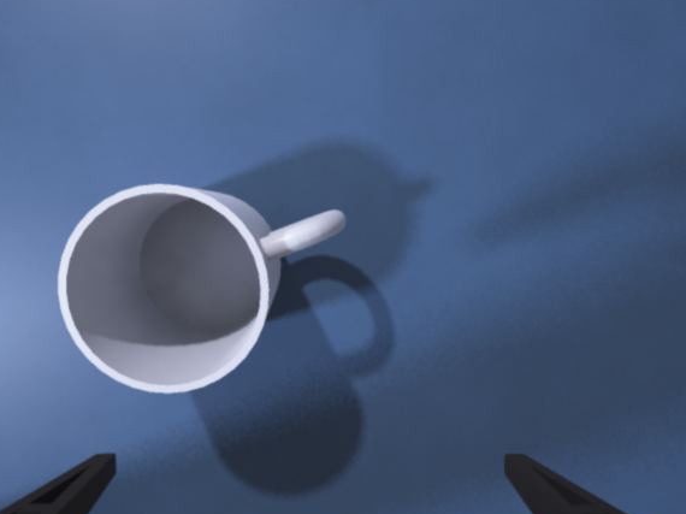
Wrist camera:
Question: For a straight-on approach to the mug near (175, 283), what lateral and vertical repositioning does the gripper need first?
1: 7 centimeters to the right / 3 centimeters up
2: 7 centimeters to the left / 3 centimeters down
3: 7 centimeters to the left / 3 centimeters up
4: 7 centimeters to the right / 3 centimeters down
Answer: 3

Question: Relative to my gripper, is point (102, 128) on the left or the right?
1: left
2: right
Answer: 1

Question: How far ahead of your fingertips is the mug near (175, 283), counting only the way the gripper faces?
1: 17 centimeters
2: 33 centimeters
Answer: 1

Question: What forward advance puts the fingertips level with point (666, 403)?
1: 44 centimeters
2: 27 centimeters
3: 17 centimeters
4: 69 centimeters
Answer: 3

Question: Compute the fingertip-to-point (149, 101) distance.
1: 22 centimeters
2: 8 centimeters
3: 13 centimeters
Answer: 1

